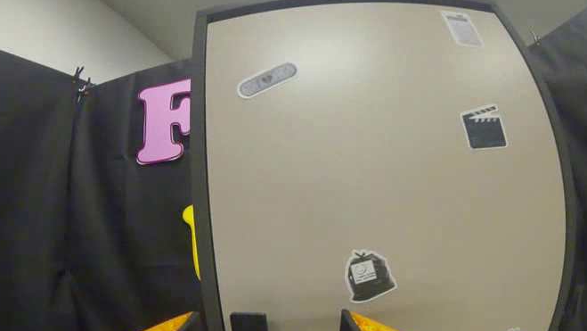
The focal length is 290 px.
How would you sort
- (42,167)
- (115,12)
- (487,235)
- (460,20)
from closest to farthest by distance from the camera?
(487,235) < (460,20) < (42,167) < (115,12)

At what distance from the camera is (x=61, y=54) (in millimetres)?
1331

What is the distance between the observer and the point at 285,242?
0.229 meters

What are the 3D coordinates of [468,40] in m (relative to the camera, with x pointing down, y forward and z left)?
(-0.162, 0.238, -0.193)

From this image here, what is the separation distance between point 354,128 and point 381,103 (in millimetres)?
38

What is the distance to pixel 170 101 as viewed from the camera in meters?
0.892

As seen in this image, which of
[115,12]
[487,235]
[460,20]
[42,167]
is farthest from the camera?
[115,12]

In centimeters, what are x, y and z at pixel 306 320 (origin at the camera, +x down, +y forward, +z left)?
(15.1, 21.0, -1.4)

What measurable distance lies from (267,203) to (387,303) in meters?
0.145

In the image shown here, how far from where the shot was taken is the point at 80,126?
831mm

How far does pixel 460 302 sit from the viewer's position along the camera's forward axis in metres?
0.191

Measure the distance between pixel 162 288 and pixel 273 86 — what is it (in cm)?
78.9

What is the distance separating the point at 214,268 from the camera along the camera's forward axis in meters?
0.231

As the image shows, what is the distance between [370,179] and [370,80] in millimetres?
105

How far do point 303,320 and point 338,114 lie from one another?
0.208 meters

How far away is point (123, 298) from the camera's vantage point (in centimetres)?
69.5

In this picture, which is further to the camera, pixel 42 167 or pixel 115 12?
pixel 115 12

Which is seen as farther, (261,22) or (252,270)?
(261,22)

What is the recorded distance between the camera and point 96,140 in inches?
33.03

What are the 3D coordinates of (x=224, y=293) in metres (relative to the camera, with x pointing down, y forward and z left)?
(0.130, 0.225, 0.061)

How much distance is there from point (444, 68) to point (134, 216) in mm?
891

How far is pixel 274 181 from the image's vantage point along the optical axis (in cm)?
24.2
